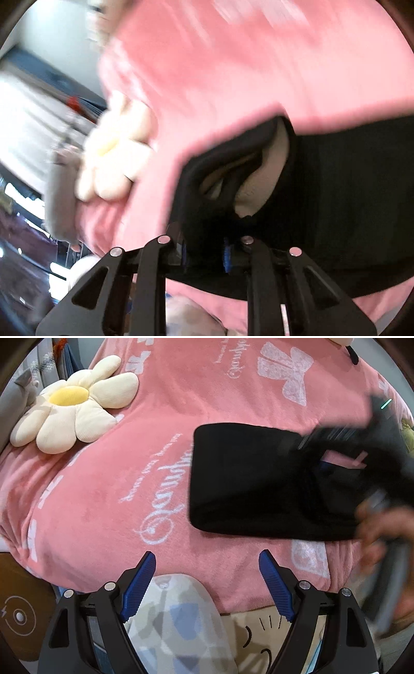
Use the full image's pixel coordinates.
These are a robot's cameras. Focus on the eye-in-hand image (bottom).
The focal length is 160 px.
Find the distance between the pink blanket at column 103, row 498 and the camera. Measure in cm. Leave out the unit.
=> 23.3
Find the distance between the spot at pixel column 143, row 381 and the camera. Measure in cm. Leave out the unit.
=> 39.6
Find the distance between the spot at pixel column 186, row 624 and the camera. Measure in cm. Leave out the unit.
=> 13.3
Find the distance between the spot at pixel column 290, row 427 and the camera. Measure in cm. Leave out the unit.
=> 41.7
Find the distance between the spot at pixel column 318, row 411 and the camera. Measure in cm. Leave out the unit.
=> 39.3
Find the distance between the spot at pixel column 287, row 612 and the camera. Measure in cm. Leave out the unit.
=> 6.1
